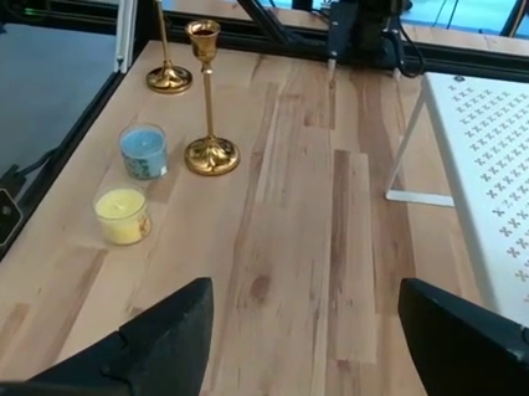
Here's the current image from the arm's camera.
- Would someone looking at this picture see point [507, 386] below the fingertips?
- yes
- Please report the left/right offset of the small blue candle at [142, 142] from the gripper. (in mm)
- left 163 mm
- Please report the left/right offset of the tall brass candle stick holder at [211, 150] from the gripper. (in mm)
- left 89 mm
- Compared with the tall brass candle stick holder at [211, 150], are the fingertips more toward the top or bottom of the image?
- bottom
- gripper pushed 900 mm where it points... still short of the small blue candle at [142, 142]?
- no
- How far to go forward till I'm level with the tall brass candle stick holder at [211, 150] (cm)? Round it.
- around 39 cm
